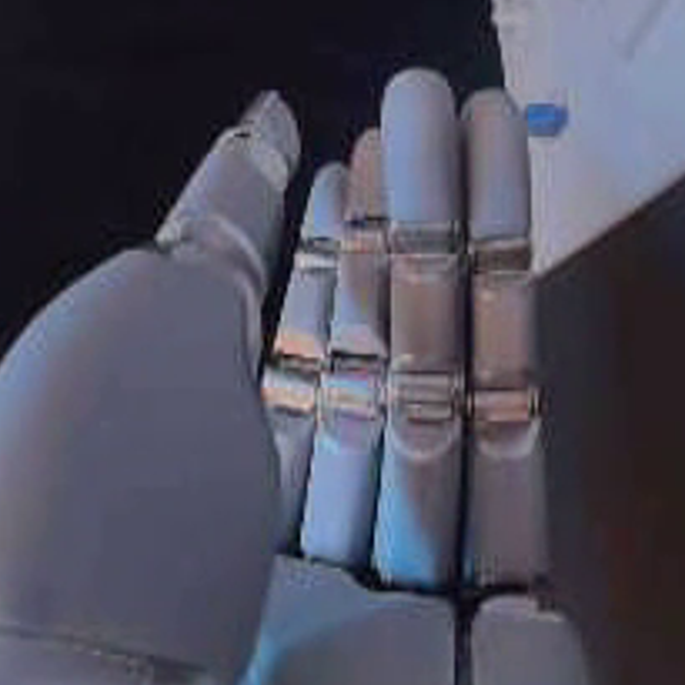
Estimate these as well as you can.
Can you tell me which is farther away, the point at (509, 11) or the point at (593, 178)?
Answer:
point at (509, 11)
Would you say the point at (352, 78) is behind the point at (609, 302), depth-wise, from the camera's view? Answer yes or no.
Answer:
Yes.
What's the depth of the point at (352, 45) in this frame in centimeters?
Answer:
68.7
